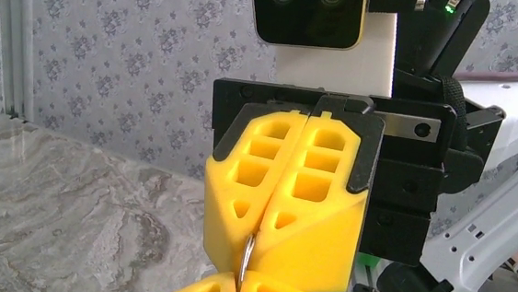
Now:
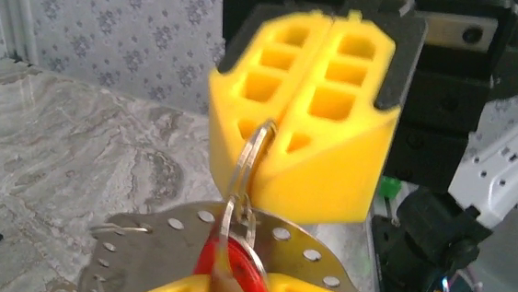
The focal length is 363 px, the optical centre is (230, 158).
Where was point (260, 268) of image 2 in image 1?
moved
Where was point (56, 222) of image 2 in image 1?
[39, 283]
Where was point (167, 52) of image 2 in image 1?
[160, 117]
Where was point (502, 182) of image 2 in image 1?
[472, 258]
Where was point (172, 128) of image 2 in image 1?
[161, 190]
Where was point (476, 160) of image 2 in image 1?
[446, 236]
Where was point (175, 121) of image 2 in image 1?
[164, 183]
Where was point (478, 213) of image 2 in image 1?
[452, 287]
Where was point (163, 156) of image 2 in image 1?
[150, 217]
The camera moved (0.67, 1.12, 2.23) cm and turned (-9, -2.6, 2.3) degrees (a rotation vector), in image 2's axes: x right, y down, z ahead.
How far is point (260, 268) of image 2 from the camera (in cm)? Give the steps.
In image 1: it moved, so can't triangulate
Depth: about 8.2 cm
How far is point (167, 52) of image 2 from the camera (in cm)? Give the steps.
In image 1: (160, 117)
Lens distortion: small
Without the rotation = (160, 117) rotated by (9, 2.6, -2.3) degrees = (172, 61)
Shift in y = 61 - 52 = 9 px, too small to triangulate
Depth: about 71.8 cm
